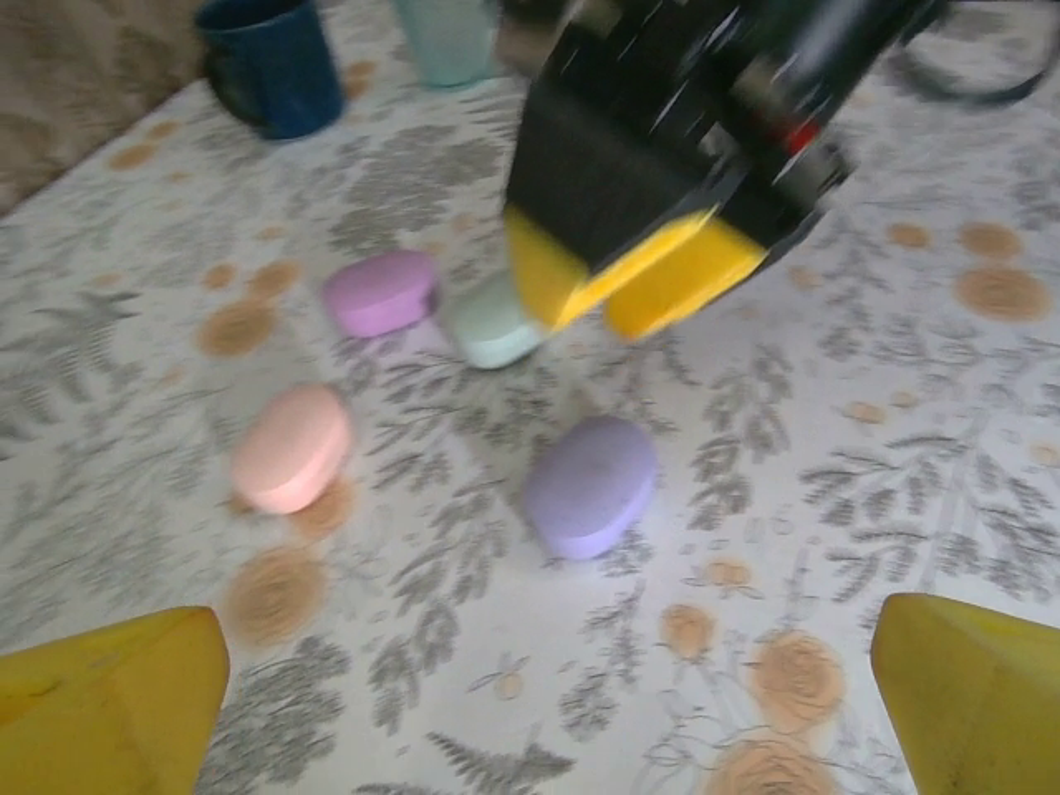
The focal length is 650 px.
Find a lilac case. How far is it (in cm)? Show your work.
Position in the image: (590, 484)
Opposite edges: (540, 537), (644, 433)
Span in the image = sqrt((644 - 540)**2 + (537 - 433)**2) = 147 px
Actual span ~ 5.9 cm
Depth = focal length * actual span / span in the image = 650 * 5.9 / 147 = 26.1 cm
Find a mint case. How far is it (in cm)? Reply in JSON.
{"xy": [494, 323], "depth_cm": 30.4}
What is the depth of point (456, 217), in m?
0.407
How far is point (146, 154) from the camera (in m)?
0.519
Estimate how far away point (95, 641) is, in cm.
7.7
